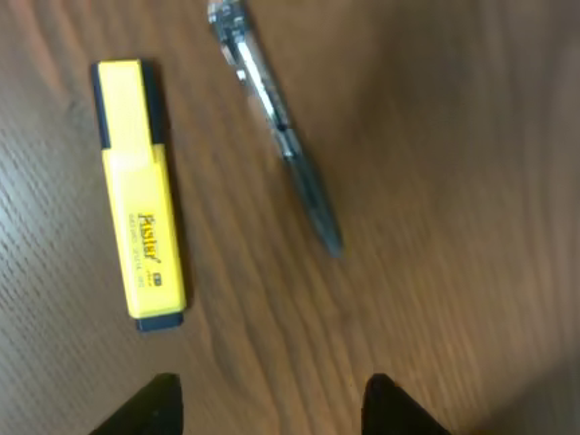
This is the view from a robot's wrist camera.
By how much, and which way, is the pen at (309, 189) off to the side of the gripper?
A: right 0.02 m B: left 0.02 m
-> A
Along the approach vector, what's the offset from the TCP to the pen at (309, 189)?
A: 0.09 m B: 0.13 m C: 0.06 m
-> B
